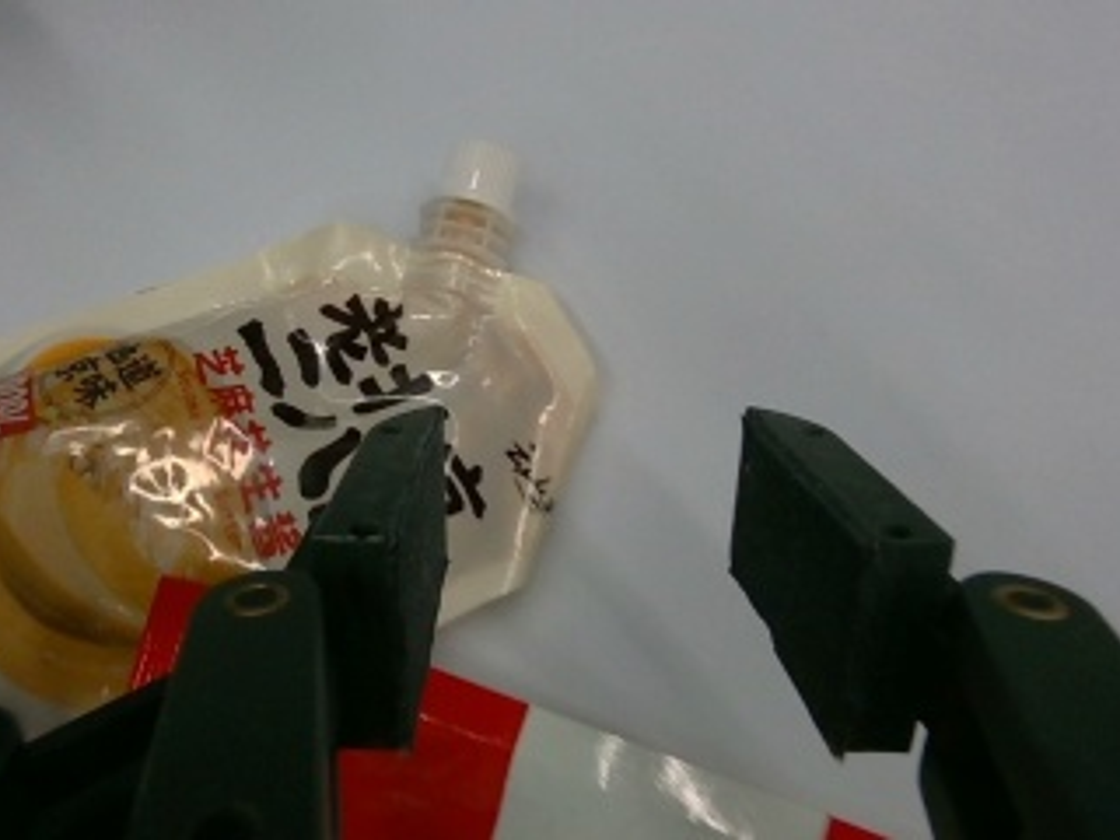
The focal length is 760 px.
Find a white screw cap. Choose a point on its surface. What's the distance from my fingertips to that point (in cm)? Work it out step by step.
Where the fingertips would meet: pixel (587, 463), depth ≈ 11.2 cm
White screw cap: pixel (481, 180), depth ≈ 16.8 cm
Ahead = object depth − fingertip depth = 16.8 − 11.2 = 5.6 cm
Right of the fingertips ≈ -1.9 cm
Down from the fingertips ≈ -5.9 cm
Straight-line distance = √(ahead² + right² + down²) = √(5.6² + (-1.9)² + (-5.9)²) = 8.4 cm
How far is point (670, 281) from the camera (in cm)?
18.5
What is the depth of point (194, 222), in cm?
18.4
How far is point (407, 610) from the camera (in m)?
0.075
